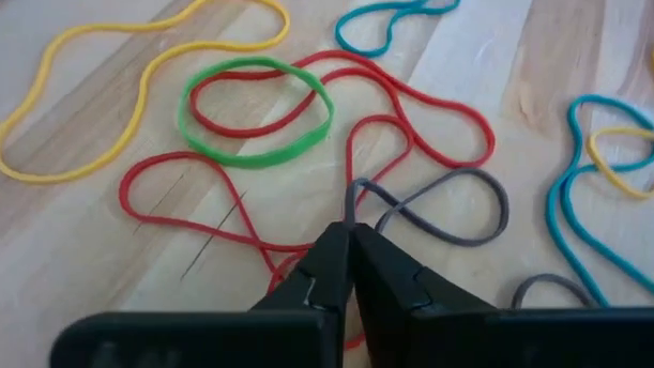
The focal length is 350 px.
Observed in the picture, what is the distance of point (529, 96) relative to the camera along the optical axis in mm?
169

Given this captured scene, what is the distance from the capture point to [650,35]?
20.5cm

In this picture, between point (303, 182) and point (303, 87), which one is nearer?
point (303, 182)

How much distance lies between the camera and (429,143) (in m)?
0.148

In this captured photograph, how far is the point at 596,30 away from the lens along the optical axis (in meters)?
0.202

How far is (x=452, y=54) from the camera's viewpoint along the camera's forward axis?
17.7 centimetres

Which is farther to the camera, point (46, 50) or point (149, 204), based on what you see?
point (46, 50)

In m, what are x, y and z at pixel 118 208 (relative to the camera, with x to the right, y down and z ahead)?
(-0.073, 0.008, 0.120)

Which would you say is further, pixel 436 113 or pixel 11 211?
pixel 436 113

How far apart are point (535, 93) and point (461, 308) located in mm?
152

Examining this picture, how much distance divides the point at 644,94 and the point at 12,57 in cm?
30.0

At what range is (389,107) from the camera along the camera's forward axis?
0.510ft

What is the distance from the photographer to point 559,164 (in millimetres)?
152

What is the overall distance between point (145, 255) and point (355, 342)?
0.242 ft

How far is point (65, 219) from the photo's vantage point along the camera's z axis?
0.379 feet

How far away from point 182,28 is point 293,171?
93 mm

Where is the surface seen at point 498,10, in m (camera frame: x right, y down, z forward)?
(0.099, -0.101, 0.200)
